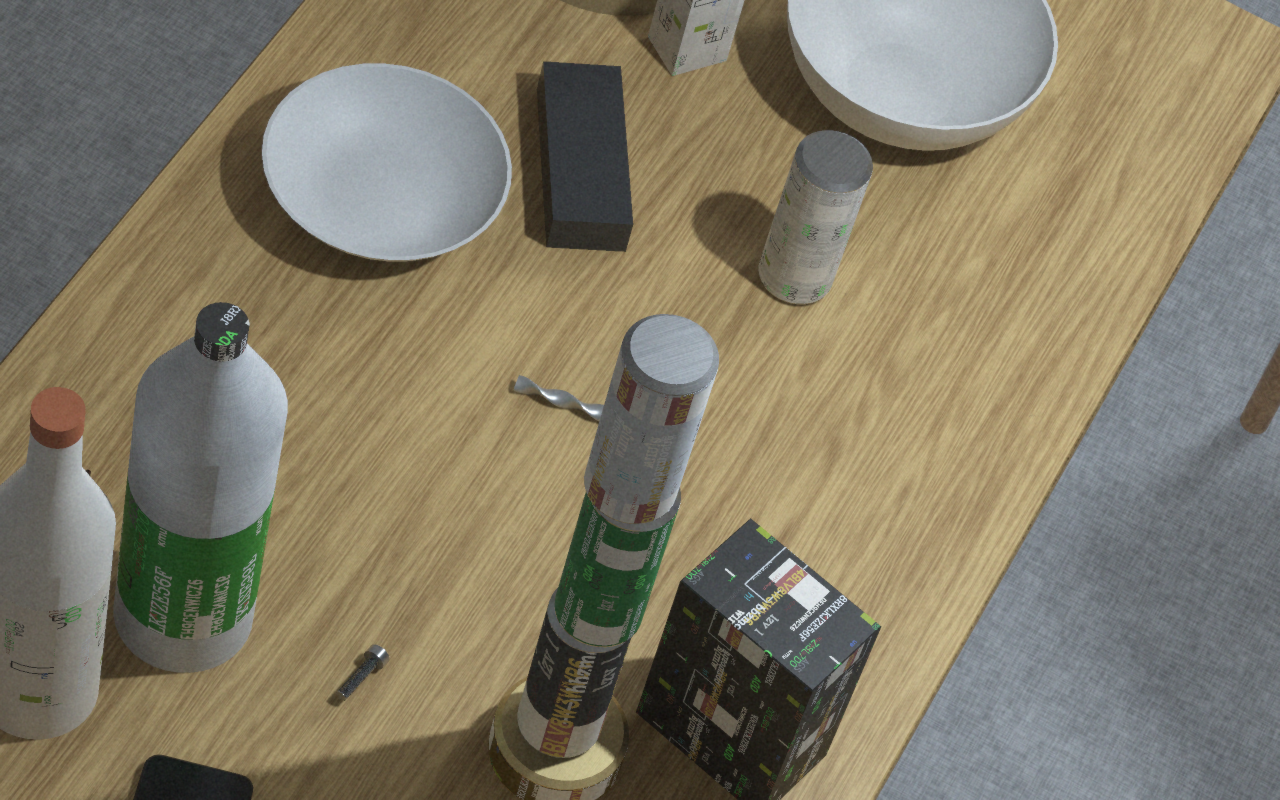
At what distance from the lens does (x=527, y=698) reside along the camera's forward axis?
2240 mm

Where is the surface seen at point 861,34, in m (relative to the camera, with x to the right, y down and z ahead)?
(0.162, -0.268, 2.695)

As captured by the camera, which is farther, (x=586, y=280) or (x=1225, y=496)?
(x=1225, y=496)

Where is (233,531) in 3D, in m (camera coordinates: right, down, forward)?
(-0.241, 0.078, 2.175)

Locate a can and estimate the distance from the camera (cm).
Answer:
(610,575), 209.2 cm

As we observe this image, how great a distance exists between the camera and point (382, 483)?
7.885ft

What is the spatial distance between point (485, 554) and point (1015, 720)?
1.006m

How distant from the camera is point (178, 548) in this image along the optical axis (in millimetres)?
2182

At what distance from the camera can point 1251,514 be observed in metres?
3.451

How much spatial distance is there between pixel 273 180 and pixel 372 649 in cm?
36.2

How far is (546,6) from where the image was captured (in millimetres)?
2667

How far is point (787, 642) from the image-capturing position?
2.196 m

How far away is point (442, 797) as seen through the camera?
2277 mm

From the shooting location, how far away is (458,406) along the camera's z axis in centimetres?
244.9

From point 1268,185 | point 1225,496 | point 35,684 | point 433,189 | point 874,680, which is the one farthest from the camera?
point 1268,185

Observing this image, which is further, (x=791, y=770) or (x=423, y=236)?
(x=423, y=236)

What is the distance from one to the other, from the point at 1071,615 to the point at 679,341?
4.776 feet

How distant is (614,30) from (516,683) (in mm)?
581
